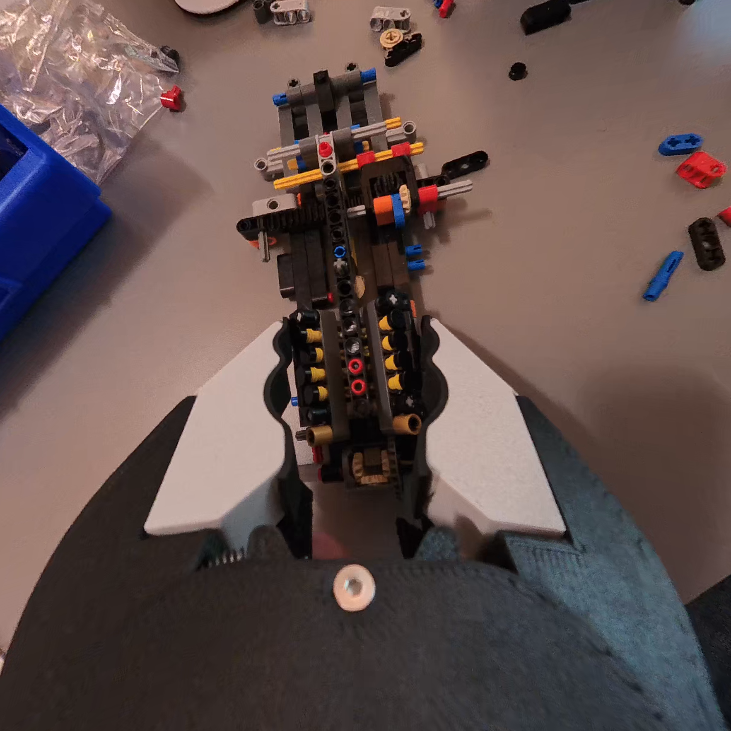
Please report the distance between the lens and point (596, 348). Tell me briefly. From the viewpoint of this photo, point (596, 348) is 152 millimetres away.
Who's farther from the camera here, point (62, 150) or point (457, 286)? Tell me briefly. Of point (62, 150) and point (457, 286), the more distant from the viewpoint is point (62, 150).
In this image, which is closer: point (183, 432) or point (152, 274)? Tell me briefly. Of point (183, 432) and point (152, 274), the one in front from the camera's view is point (183, 432).
